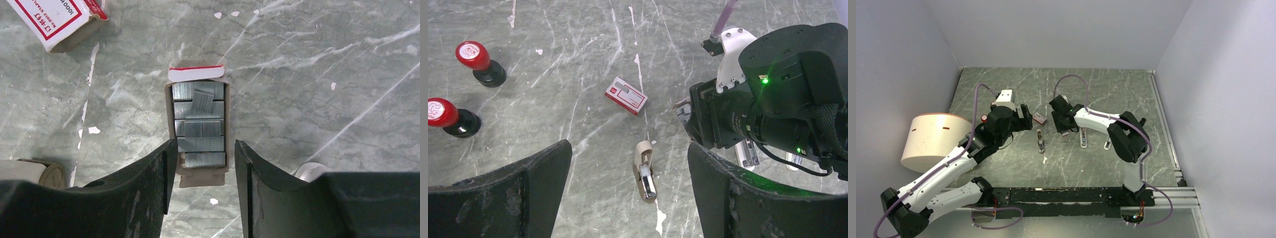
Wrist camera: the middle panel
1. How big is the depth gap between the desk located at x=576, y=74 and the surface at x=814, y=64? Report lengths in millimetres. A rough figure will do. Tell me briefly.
That's about 232 millimetres.
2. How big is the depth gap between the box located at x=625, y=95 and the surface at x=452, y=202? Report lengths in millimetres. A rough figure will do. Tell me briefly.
That's about 324 millimetres.
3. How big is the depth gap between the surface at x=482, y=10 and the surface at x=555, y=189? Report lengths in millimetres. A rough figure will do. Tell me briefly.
That's about 256 millimetres.
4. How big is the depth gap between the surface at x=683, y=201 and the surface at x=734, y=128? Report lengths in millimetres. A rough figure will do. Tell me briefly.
That's about 100 millimetres.
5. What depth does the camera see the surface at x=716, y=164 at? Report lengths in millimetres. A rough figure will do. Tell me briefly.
99 millimetres, roughly.
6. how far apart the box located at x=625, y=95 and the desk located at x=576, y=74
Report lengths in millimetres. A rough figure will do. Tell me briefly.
That's roughly 97 millimetres.
